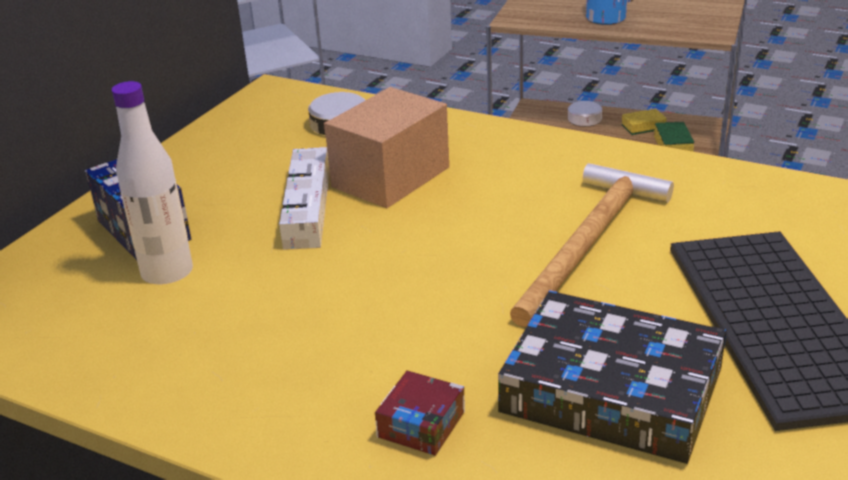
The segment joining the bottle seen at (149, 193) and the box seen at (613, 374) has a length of 53 cm.
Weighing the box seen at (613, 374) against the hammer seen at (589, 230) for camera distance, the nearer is the box.
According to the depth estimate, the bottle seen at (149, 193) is 112 cm from the camera.
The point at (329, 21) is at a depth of 391 cm.
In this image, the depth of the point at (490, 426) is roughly 97 cm.
